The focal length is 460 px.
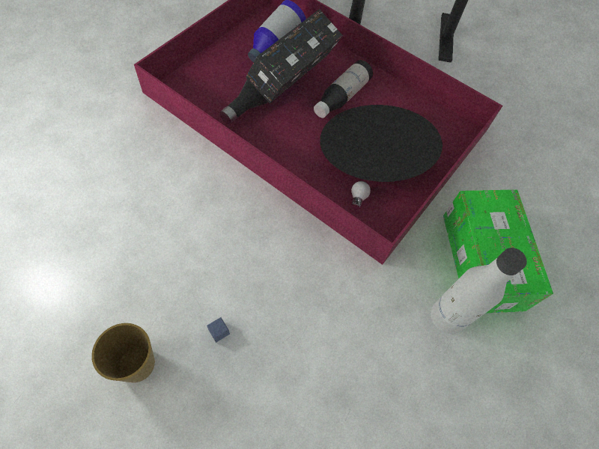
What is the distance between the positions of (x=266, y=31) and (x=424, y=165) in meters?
0.419

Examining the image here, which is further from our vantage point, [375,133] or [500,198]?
[375,133]

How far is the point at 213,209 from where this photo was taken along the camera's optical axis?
83.3cm

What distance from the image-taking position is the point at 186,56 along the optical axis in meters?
0.991

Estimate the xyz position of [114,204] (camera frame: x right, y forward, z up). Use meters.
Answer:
(-0.331, 0.824, 0.035)

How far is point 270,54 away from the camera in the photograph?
840 mm

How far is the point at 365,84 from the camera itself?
3.292 ft

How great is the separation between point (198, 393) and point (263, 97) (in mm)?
558

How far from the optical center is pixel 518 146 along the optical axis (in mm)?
953

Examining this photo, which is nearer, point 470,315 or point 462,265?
point 470,315

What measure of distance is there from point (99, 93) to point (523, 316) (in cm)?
90.9

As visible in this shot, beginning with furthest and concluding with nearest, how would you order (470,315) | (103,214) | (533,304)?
(103,214)
(533,304)
(470,315)

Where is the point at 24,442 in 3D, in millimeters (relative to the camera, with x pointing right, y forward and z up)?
(-380, 637, -301)

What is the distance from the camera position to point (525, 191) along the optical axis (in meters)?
0.899

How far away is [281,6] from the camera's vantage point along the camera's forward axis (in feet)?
3.146

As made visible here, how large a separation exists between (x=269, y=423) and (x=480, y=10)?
108.2cm

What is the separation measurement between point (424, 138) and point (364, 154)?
12.5 centimetres

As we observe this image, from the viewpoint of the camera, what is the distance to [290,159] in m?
0.894

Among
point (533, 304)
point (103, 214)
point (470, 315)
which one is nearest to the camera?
point (470, 315)

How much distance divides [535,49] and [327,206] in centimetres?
71.8

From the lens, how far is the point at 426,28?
111.1 cm

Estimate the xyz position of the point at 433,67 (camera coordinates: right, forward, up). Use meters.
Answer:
(0.272, 0.940, 0.320)

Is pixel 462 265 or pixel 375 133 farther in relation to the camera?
pixel 375 133
